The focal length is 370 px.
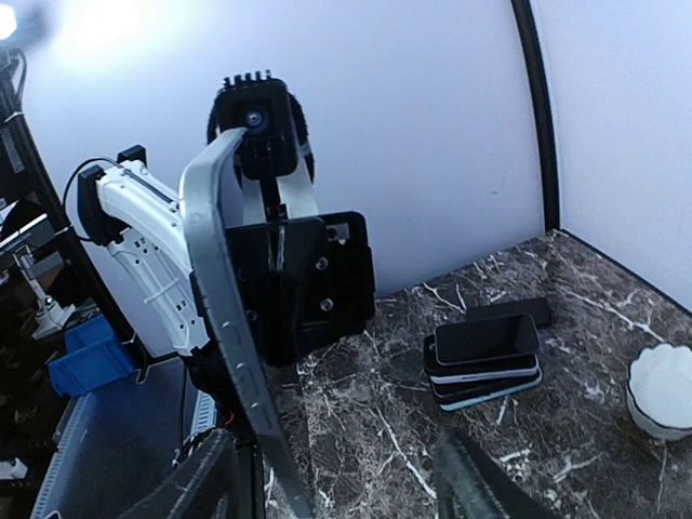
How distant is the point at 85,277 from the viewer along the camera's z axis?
64.7 cm

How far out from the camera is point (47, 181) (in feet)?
1.825

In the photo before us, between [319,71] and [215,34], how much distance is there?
19.5 centimetres

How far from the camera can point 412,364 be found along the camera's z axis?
0.559m

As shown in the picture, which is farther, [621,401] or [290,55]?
[290,55]

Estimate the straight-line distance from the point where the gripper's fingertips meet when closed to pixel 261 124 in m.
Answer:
0.145

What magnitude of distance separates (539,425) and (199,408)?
545mm

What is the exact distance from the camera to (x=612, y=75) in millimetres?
455

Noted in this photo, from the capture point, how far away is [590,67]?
0.496 metres

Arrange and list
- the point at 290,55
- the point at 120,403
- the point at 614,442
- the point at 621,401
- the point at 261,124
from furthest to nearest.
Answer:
1. the point at 120,403
2. the point at 290,55
3. the point at 621,401
4. the point at 614,442
5. the point at 261,124

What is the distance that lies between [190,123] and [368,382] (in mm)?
525

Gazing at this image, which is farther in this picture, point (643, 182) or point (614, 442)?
point (643, 182)

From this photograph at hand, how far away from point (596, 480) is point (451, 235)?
56.5 cm

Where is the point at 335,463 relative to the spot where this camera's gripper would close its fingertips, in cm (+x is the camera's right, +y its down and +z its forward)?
(-0.1, 21.6, 34.8)

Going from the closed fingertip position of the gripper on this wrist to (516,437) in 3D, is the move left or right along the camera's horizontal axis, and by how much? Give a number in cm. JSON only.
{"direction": "right", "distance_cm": 22.4}

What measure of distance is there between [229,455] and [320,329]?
10.3 centimetres

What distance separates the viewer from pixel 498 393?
447 mm

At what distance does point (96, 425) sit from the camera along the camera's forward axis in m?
0.611

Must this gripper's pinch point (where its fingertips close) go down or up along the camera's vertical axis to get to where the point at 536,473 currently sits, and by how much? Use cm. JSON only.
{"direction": "down", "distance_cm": 19.3}

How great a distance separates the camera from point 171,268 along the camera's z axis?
47.4cm

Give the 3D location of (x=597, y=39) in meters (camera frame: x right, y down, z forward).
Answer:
(0.450, -0.381, 0.449)

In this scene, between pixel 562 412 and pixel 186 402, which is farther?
pixel 186 402

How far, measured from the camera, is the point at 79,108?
20.65 inches

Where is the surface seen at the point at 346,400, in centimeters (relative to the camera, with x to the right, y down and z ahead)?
(1.6, 21.1, 53.4)

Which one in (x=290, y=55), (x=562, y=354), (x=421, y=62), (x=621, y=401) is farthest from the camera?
(x=421, y=62)

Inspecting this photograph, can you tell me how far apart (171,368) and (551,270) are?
0.807 meters

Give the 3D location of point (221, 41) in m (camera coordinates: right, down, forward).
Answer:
(-0.195, -0.372, 0.535)
